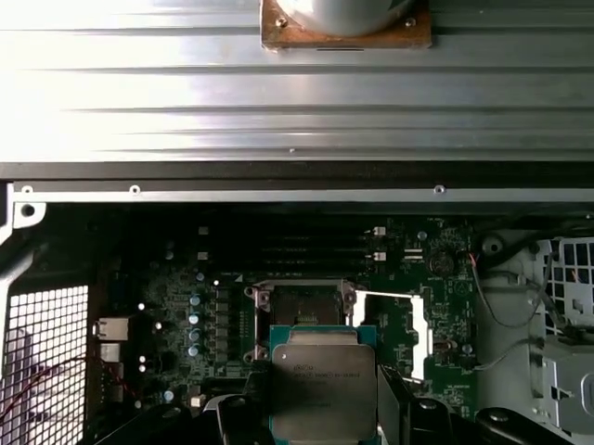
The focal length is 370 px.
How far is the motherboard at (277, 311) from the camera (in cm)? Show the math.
Actual size ≈ 30.3 cm
Opposite edges: (110, 306), (475, 318)
Size in the image = √((475 - 110)² + (318 - 306)²) = 365 px
Depth = focal length · actual size / size in the image = 370 · 30.3 / 365 = 30.7 cm
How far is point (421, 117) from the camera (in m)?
0.34
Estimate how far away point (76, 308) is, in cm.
26.0
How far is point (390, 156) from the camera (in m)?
0.34
